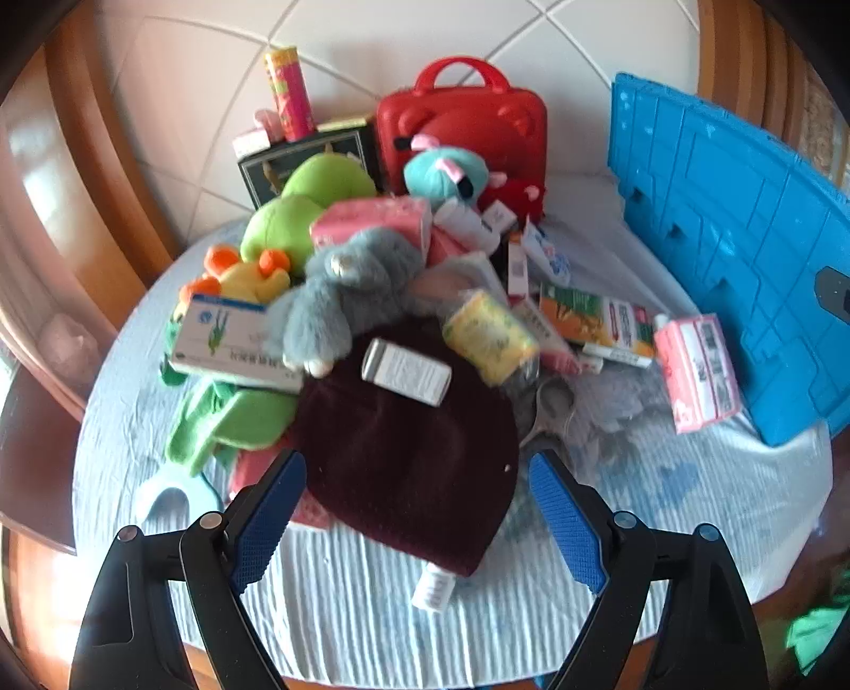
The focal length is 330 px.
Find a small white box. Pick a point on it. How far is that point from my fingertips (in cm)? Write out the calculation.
Where the fingertips would meet: at (419, 447), depth: about 13.1 cm
Small white box: at (406, 371), depth: about 23.8 cm
Forward = object depth - fingertip depth = 23.8 - 13.1 = 10.7 cm
Right of the fingertips: about -1.0 cm
Down from the fingertips: about -2.7 cm
Straight-line distance = sqrt(forward^2 + right^2 + down^2) = sqrt(10.7^2 + (-1.0)^2 + (-2.7)^2) = 11.1 cm
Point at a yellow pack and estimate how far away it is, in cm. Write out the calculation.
Position in the image: (490, 337)
Edge pixels: (468, 360), (513, 315)
Span in the image = sqrt((513 - 468)^2 + (360 - 315)^2) = 64 px
True span: about 5.6 cm
Depth = focal length * true span / span in the image = 330 * 5.6 / 64 = 28.9 cm
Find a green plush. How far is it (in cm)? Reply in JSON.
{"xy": [303, 213], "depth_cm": 33.6}
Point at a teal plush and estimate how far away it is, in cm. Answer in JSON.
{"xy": [445, 173], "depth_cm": 33.4}
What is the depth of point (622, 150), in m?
0.386
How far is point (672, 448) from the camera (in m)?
0.261
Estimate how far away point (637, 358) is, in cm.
29.8
